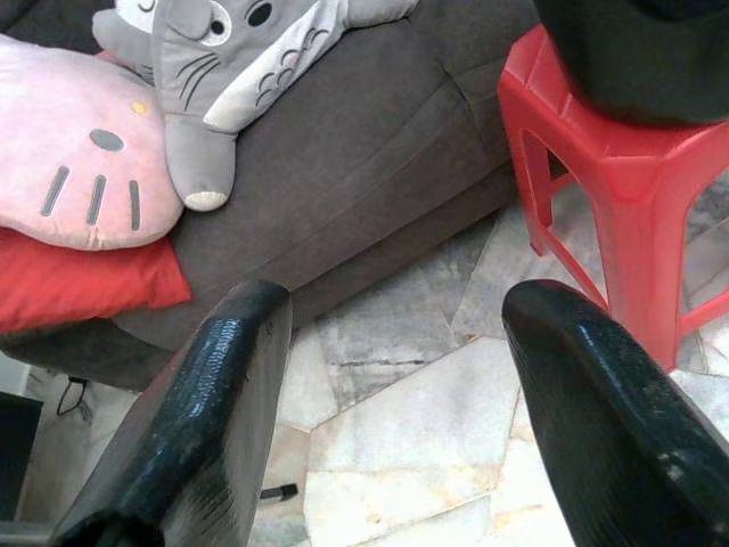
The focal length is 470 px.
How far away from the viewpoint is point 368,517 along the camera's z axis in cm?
76.9

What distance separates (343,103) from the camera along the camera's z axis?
0.65 m

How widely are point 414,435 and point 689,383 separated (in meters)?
0.41

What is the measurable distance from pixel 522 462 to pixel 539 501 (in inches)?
2.21

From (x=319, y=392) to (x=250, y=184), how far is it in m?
0.45

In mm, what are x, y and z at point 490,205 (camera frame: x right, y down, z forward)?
(205, -112, 790)

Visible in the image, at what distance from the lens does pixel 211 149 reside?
0.67 metres

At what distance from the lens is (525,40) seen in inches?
20.32

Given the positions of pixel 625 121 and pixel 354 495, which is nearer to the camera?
pixel 625 121

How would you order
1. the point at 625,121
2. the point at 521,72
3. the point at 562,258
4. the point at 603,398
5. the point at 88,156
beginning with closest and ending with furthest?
the point at 603,398, the point at 625,121, the point at 521,72, the point at 88,156, the point at 562,258

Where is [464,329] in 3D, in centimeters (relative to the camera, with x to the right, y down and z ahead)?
(16.9, 10.4, 82.9)

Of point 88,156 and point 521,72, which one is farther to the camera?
point 88,156

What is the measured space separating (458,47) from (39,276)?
2.125 ft

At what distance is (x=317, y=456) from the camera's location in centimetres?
87.0

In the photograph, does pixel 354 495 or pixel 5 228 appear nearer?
pixel 5 228

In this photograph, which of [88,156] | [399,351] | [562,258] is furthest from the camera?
[399,351]

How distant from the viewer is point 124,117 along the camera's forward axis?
2.137 feet

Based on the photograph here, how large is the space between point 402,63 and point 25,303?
24.16 inches

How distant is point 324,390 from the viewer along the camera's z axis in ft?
3.04

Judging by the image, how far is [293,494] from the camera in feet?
2.82

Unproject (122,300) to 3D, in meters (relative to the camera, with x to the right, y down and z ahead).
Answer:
(-0.363, 0.043, 0.680)

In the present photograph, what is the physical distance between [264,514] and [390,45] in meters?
0.84

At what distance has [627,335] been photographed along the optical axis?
0.07 metres
